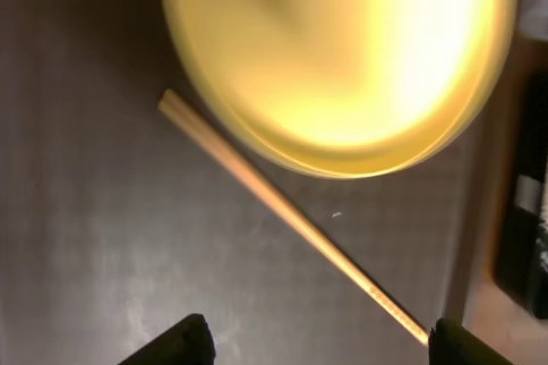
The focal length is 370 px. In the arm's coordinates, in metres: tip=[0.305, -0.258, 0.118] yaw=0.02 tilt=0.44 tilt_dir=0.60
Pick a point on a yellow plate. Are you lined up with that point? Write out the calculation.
Yellow plate: at (347, 83)
Going straight down, the gripper lands at: (239, 217)
Error right in the picture ≈ 0.063 m
Error up in the picture ≈ 0.076 m
Picture right, in the arm's axes = (cos(yaw), sin(yaw)) = (cos(0.02), sin(0.02)) = (1.000, 0.020)
Picture up, in the arm's axes = (-sin(yaw), cos(yaw)) = (-0.020, 1.000)
Move = error right * picture right + error up * picture up = 0.063 * (1.000, 0.020) + 0.076 * (-0.020, 1.000) = (0.061, 0.077) m
New position = tip + move = (0.305, -0.258) + (0.061, 0.077) = (0.366, -0.181) m
Distance to move = sqrt(0.061^2 + 0.077^2) = 0.098 m
Lined up (within 0.02 m)? 0.098 >= 0.02, so no
